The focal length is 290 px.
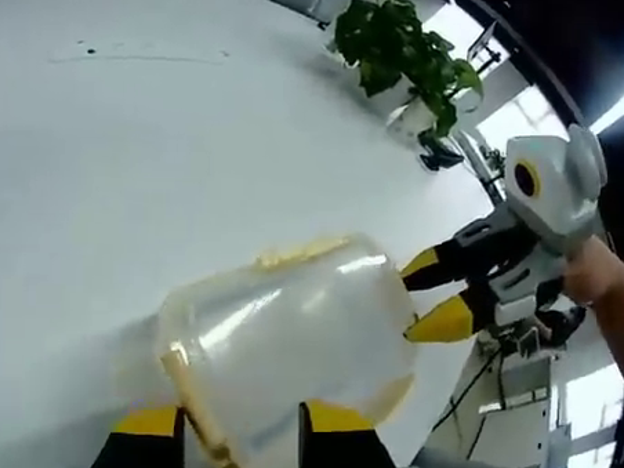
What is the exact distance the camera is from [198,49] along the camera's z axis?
0.35 m

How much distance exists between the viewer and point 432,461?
249 mm

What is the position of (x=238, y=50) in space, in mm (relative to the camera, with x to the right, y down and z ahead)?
(-108, -319, 419)

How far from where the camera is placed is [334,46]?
714 millimetres

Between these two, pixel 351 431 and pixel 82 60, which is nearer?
pixel 351 431

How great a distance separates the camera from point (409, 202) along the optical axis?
50.6 centimetres

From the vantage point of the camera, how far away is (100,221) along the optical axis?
163 millimetres

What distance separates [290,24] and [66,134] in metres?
0.81

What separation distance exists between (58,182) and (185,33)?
355mm

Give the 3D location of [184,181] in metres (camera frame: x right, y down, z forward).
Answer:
(-0.104, -0.046, 0.225)

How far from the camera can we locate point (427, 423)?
28.7 cm

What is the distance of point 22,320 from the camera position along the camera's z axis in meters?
0.10

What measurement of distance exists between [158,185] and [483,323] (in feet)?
0.86

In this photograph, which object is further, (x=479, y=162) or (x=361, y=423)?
(x=479, y=162)

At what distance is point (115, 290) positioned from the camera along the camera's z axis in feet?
0.50

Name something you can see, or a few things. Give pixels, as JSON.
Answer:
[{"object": "clear container", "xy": [286, 349]}]

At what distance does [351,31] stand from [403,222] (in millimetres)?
430

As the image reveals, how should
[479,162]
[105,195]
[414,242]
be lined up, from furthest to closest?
[479,162]
[414,242]
[105,195]
